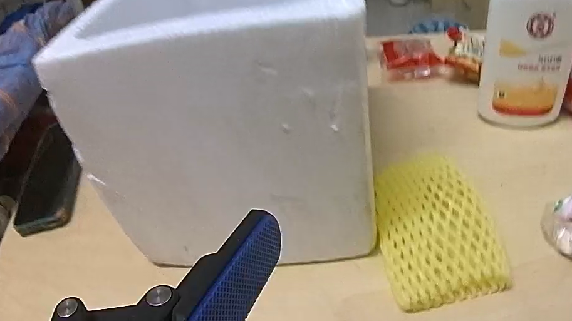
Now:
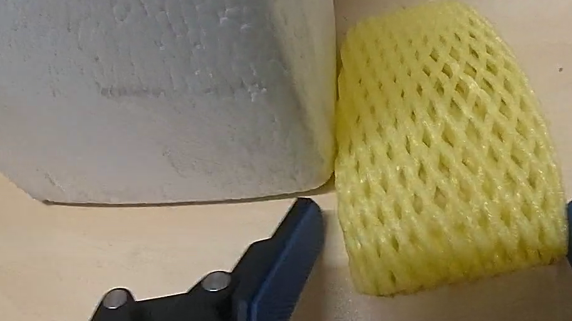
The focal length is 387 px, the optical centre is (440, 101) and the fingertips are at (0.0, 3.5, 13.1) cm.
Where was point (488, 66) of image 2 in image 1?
[459, 191]
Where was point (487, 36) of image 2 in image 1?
[457, 174]
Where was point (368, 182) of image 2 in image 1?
[402, 252]
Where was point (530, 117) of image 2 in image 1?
[482, 216]
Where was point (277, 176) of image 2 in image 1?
[347, 248]
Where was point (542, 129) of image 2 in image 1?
[489, 221]
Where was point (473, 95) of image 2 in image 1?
[451, 207]
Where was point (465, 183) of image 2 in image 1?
[451, 249]
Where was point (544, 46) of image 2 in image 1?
[493, 173]
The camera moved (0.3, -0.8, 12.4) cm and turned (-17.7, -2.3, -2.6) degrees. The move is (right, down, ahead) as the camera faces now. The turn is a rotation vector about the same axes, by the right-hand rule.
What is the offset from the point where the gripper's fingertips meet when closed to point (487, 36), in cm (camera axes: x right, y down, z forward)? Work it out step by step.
Match in image 1: (457, 174)
Lens distortion: small
Corrected for the turn = (457, 174) rotated by (17.7, 2.3, 2.6) degrees = (472, 54)
Disparity in y = 54 − 36 = 18 px
Pixels from centre = 54 − 101 = -47 px
Depth = (focal length × move down − pixels from centre × move ahead) ÷ disparity = (387 × (-0.8) − (-47) × 12.4) ÷ 18 = (-309.6 − (-582.8)) ÷ 18 = 273.2 ÷ 18 = 15.2 cm
Right of the camera = (x − centre x) × depth ÷ focal length = (487 − 440) × 15.2 ÷ 387 = 1.8 cm
Down from the camera = (y − centre y) × depth ÷ focal length = (36 − 101) × 15.2 ÷ 387 = -2.6 cm
Offset = (right, down, depth) − fingertips = (1.8, -2.6, 15.2) − (0.0, 3.5, 13.1) = (1.8, -6.1, 2.1) cm
Between the fingers? no
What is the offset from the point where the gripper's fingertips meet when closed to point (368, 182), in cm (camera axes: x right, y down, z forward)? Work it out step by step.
Match in image 1: (402, 252)
Lens distortion: too large to triangulate
Estimated depth ≈ 11.2 cm
Right of the camera = (x − centre x) × depth ÷ focal length = (368 − 440) × 11.2 ÷ 387 = -2.1 cm
Down from the camera = (y − centre y) × depth ÷ focal length = (182 − 101) × 11.2 ÷ 387 = 2.3 cm
Offset = (right, down, depth) − fingertips = (-2.1, 2.3, 11.2) − (0.0, 3.5, 13.1) = (-2.1, -1.2, -1.9) cm
Between the fingers? maybe
